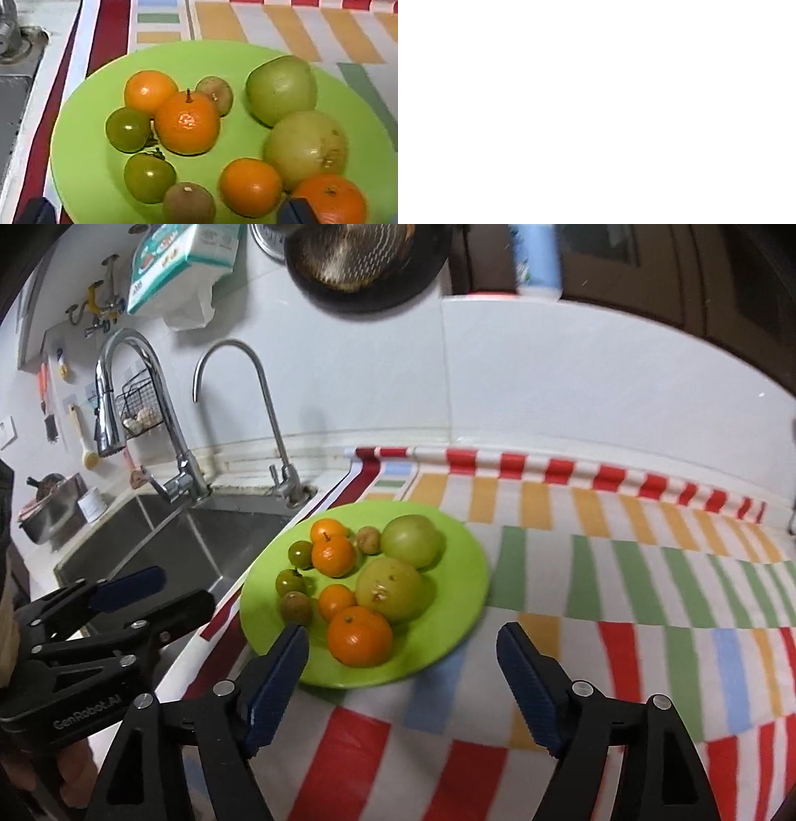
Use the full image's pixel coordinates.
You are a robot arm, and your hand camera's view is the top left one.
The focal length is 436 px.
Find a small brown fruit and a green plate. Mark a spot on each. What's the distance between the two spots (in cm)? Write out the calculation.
Small brown fruit: pixel (189, 209), depth ≈ 21.6 cm
Green plate: pixel (95, 200), depth ≈ 23.0 cm
Difference in the image plane ≈ 5.0 cm
Depth difference = 23.0 − 21.6 = 1.4 cm
Total distance = √(difference in the image plane² + depth difference²) = √(5.0² + 1.4²) = 5.2 cm
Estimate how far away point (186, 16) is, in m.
0.430
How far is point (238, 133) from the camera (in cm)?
29.1
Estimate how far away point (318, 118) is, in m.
0.235
